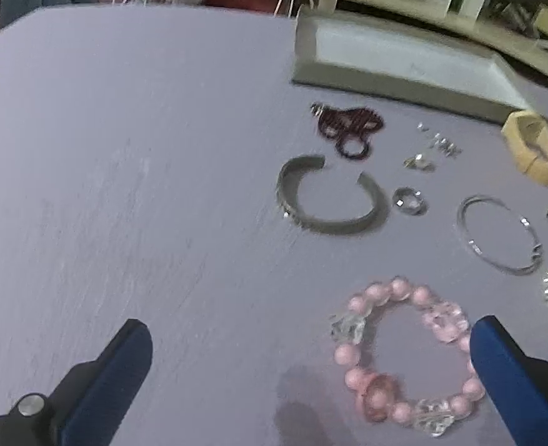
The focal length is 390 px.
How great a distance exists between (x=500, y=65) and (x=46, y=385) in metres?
0.603

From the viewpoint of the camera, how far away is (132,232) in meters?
0.214

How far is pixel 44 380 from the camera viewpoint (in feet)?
0.488

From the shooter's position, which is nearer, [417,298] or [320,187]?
[417,298]

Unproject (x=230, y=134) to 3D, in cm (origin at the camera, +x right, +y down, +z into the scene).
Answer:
(-3.4, -6.6, 28.4)

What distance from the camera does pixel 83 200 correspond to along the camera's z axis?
0.226 meters

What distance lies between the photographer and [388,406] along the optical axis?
154 millimetres

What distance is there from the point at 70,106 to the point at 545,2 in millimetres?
1256

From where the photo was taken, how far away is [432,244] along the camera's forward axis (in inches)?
9.02

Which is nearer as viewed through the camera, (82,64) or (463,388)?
(463,388)

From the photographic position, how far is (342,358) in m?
0.169

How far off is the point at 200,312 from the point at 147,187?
0.317 feet

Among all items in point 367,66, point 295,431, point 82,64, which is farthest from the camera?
point 367,66

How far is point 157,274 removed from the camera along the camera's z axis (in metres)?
0.197

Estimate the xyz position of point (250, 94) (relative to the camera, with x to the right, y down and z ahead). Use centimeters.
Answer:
(-2.2, -11.4, 32.8)

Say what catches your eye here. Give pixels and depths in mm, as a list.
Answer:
- lilac table (65, 184): 234 mm

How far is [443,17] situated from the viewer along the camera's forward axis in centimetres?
71.3

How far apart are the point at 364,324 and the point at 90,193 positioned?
0.607ft
